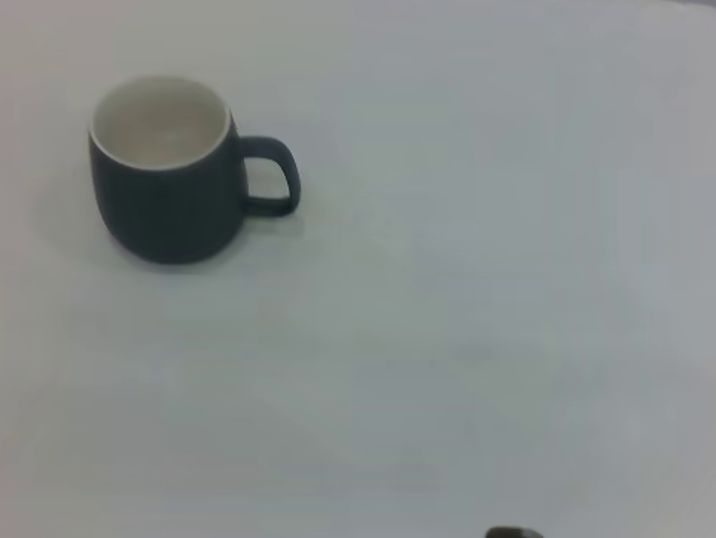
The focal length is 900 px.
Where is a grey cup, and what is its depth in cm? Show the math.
Pixel: (165, 173)
Endpoints: (137, 79), (228, 243)
Span in the image = √((228 - 137)² + (243 - 79)²) = 188 px
Real span ≈ 11.4 cm
Distance = focal length · real span / span in the image = 900 · 11.4 / 188 = 54.6 cm
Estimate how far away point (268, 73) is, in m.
0.686
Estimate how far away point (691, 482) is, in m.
0.521
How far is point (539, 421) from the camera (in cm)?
53.9
